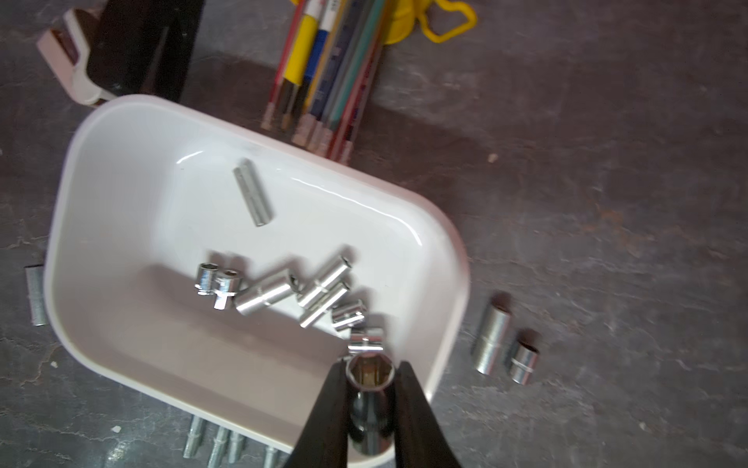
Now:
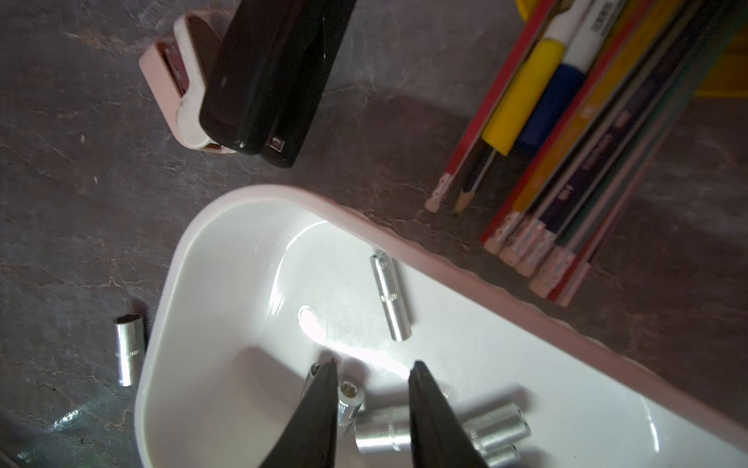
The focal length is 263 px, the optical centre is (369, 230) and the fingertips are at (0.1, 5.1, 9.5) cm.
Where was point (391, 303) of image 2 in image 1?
[250, 199]
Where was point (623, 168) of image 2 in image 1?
[348, 79]
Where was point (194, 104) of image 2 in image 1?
[85, 69]
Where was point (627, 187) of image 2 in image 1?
[353, 90]
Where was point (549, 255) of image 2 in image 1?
[320, 134]
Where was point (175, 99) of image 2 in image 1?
[69, 68]
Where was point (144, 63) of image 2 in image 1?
[41, 44]
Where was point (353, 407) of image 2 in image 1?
[232, 282]
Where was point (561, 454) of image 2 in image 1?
[378, 286]
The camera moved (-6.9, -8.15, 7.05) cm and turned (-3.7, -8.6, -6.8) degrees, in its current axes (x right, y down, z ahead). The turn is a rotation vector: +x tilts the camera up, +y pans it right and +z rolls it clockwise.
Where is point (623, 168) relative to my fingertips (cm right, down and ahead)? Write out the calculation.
Same point in image 1: (348, 79)
Lens distortion: small
With the camera's turn undone = (348, 79) rotated by (3.7, 8.6, 6.8) degrees = (407, 56)
Disparity in x = 407 − 623 = -216 px
Pixels from centre = 407 − 369 = 38 px
Depth = (focal length × move right − pixels from centre × move ahead) / disparity = (263 × (-6.9) − 38 × 7.05) / (-216) = (-1814.7 − 267.9) / (-216) = -2082.6 / (-216) = 9.6 cm
Right of the camera ≈ 9.3 cm
Down from the camera ≈ -2.1 cm
Offset = (right, down, depth) − fingertips = (9.3, -2.1, 9.6) − (0.1, 5.1, 9.5) = (9.2, -7.2, 0.1) cm
If I closed now, would that point be between the fingertips? no
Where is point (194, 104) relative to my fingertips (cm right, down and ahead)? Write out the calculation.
Same point in image 1: (85, 69)
Lens distortion: small, but non-square pixels can throw off triangulation
Estimated depth ≈ 13.7 cm
Right of the camera ≈ -9.1 cm
Down from the camera ≈ -6.1 cm
Offset = (right, down, depth) − fingertips = (-9.1, -6.1, 13.7) − (0.1, 5.1, 9.5) = (-9.2, -11.2, 4.2) cm
If I closed now, would that point be between the fingertips? no
